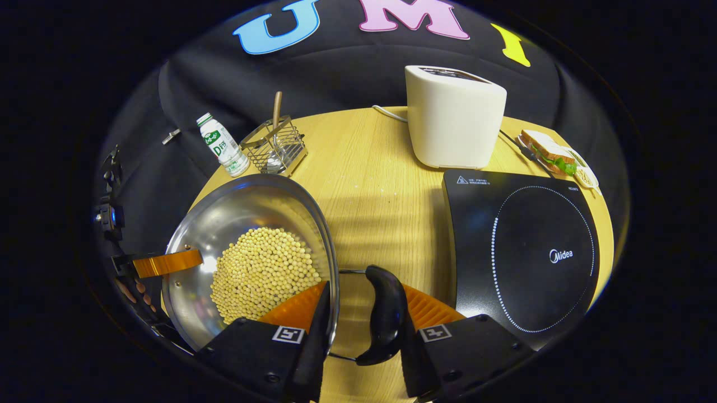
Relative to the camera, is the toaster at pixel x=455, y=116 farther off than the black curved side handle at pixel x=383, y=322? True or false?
True
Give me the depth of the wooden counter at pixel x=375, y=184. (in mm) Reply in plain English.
It's roughly 296mm from the lens.
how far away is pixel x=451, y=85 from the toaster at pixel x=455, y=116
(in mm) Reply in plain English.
About 54mm, straight-line.
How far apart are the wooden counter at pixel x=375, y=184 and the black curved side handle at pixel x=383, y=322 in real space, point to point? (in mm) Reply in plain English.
~242mm
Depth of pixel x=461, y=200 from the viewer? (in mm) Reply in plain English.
About 177mm from the camera.
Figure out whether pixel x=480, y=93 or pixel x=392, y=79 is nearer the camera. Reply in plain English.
Pixel x=480, y=93 is closer to the camera.
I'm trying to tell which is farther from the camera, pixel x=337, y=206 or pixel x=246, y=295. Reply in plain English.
Pixel x=337, y=206 is farther.
